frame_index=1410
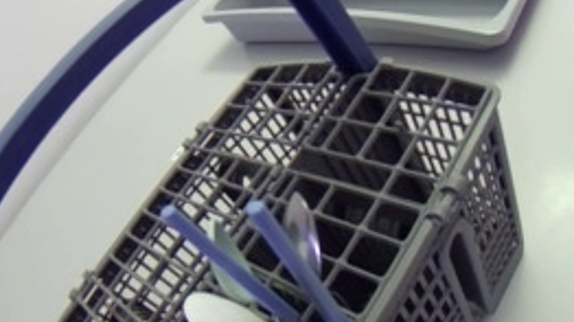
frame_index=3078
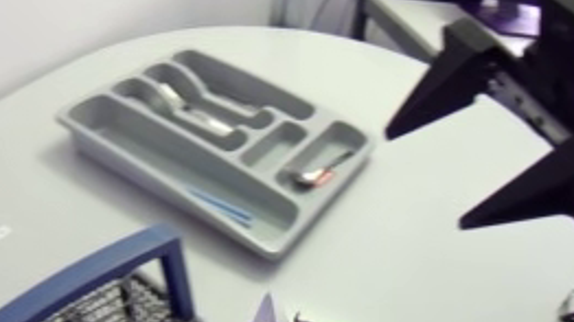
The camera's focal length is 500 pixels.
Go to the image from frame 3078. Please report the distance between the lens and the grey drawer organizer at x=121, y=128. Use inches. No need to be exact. 27
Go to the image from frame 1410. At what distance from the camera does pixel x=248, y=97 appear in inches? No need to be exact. 11
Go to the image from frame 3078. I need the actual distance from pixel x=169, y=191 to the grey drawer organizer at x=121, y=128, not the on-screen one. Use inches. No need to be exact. 7
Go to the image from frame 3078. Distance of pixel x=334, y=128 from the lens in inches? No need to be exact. 28
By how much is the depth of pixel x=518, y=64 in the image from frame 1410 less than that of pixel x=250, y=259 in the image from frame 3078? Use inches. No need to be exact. 7
